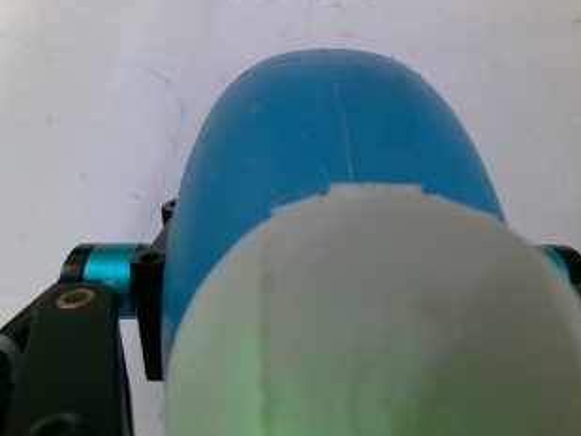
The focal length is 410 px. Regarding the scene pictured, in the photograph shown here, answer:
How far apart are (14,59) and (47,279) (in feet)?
0.46

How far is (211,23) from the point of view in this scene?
0.24 meters

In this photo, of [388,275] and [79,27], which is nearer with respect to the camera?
[388,275]

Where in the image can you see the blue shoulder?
(331,132)

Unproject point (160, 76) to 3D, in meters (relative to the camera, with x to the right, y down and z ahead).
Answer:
(-0.078, -0.085, 0.242)

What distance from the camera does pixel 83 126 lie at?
23.9cm

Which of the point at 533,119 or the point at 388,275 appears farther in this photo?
the point at 533,119

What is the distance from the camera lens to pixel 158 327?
0.324ft

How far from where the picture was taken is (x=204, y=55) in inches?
9.54

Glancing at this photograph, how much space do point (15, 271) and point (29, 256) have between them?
11 millimetres

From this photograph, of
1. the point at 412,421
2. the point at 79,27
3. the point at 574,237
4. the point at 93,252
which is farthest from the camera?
the point at 79,27

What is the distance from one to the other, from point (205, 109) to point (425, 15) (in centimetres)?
14.0

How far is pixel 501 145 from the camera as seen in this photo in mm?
227

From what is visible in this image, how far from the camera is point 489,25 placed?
9.36 inches

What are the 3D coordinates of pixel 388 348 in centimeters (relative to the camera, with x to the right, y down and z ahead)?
(1.5, 1.9, 6.1)

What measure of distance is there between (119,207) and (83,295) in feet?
0.52

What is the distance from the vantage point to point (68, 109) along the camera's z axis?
241 mm

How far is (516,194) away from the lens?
0.733ft
